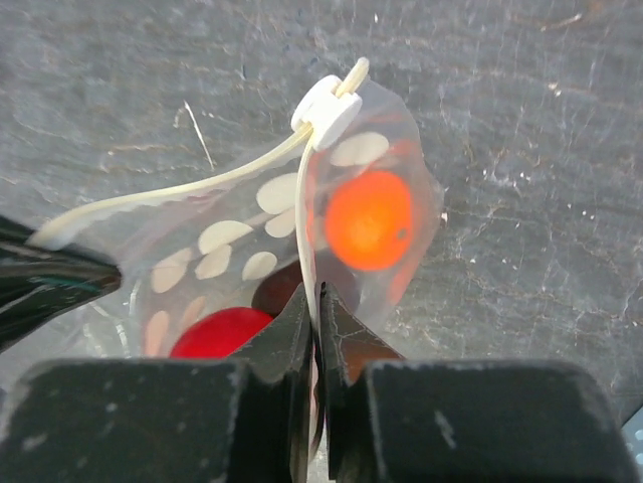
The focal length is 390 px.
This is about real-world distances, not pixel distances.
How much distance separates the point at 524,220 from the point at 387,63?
7.11 inches

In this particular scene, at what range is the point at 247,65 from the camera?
0.353 m

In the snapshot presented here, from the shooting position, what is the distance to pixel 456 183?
33.9 cm

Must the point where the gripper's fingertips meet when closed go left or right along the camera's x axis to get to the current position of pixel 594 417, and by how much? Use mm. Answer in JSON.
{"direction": "right", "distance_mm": 25}

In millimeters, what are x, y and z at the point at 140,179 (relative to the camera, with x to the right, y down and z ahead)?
(-169, -59, 364)

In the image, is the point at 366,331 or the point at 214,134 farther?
the point at 214,134

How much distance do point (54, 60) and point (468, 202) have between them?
408mm

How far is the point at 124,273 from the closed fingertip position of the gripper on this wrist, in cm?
9.2

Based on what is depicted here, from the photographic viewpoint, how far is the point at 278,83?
351mm

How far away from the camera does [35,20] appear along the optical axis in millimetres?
371

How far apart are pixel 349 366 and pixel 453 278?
0.289 m

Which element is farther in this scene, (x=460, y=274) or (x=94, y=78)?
(x=94, y=78)

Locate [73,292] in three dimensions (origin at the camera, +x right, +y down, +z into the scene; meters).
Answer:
(-0.100, 0.020, 0.157)

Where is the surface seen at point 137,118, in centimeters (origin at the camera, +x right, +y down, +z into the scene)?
(-17.2, -11.6, 36.4)

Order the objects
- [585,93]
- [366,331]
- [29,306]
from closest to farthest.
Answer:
[366,331] < [29,306] < [585,93]

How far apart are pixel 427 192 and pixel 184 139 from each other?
22.5 cm

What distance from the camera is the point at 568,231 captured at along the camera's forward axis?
0.331 metres

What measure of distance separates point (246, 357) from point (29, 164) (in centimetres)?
41.1

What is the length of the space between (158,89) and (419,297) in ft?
0.999

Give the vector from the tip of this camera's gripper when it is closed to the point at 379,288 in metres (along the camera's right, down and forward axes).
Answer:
(0.053, 0.023, 0.195)

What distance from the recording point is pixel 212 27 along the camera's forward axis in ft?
1.166

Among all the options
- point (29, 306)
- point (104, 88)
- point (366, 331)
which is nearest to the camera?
point (366, 331)

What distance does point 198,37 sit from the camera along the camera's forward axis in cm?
35.7

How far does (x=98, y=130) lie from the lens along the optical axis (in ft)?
1.206

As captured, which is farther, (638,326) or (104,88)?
(104,88)

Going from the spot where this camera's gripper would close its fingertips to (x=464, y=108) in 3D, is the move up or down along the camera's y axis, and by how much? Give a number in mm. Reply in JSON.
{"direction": "up", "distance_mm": 133}

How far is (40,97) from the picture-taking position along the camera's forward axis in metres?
0.372
